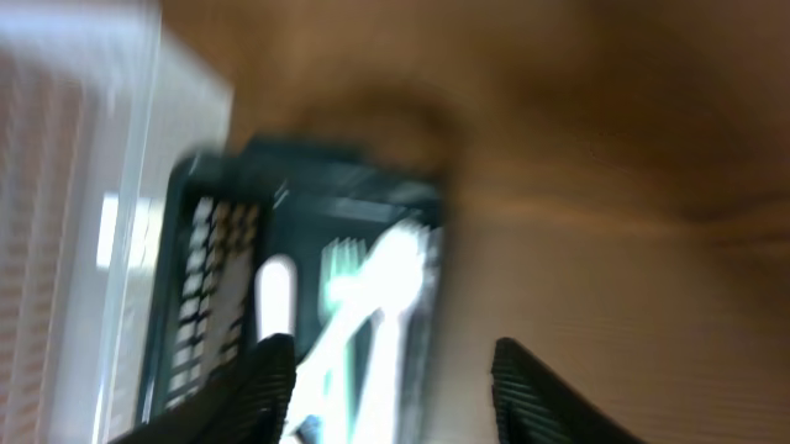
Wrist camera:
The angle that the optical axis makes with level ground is 83 degrees.
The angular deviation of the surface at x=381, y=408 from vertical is 80 degrees.
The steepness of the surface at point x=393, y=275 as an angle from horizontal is 14 degrees.
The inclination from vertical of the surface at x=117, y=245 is 88 degrees.
